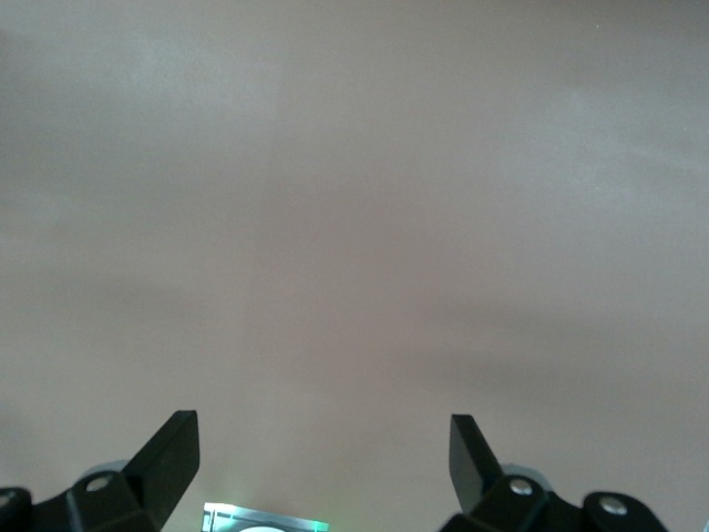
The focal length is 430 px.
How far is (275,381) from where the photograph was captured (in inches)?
24.09

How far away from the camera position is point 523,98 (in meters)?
0.53

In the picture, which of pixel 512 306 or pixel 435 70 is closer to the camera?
pixel 435 70

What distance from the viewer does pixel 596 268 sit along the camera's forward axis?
0.57m

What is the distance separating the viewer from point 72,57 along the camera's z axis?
52.4cm

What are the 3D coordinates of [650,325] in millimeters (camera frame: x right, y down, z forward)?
(405, 80, 587)

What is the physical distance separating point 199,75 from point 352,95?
191 mm

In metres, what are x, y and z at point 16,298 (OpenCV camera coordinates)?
(-0.475, 0.043, 0.591)

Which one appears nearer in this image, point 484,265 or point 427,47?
point 427,47

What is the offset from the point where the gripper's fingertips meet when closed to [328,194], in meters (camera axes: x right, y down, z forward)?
(-0.026, -0.154, 0.392)

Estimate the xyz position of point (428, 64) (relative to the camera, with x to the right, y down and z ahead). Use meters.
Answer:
(0.086, -0.248, 0.521)

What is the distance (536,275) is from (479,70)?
27.3 centimetres

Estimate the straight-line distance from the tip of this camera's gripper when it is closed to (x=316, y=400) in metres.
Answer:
0.47

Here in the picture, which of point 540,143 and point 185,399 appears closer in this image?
point 540,143

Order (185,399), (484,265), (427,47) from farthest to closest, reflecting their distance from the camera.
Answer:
(185,399), (484,265), (427,47)

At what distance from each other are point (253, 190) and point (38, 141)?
0.28m

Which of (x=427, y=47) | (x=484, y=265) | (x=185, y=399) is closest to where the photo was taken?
(x=427, y=47)

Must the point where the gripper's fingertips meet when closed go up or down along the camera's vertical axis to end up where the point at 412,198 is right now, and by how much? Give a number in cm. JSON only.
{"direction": "up", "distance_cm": 14.9}

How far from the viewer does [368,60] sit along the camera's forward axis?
0.52 metres

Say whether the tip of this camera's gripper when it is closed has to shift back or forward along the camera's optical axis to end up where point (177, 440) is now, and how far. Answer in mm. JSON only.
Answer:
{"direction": "back", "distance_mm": 32}

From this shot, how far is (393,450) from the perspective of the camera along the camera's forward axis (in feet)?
2.08

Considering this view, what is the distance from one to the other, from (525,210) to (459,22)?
0.24 m

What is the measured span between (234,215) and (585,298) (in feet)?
1.59

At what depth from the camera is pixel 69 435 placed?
25.02 inches

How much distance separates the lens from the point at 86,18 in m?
0.52

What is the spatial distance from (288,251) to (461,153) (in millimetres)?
256

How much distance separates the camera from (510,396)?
61.1cm
